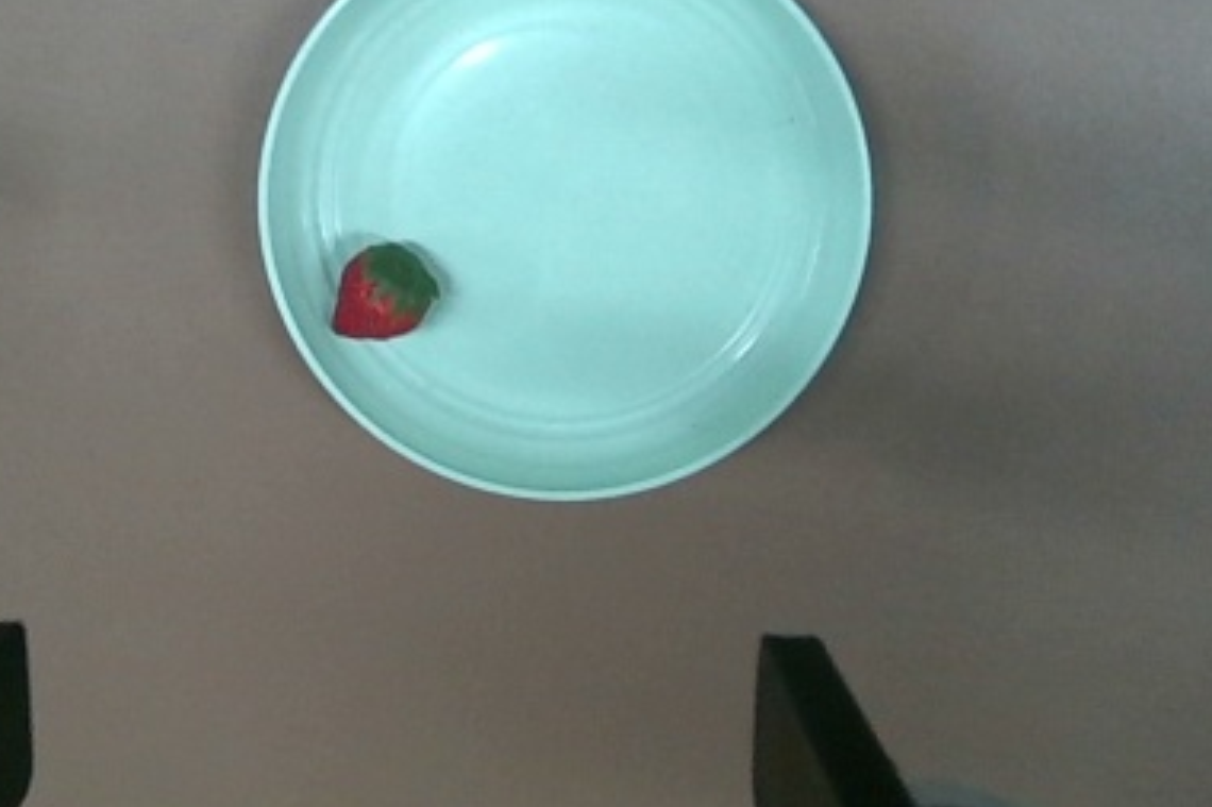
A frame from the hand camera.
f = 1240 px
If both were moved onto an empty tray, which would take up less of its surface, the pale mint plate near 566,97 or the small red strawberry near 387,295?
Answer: the small red strawberry
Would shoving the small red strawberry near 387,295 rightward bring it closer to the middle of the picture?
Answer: yes
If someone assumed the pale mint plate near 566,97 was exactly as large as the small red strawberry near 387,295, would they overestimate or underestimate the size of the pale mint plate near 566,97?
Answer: underestimate
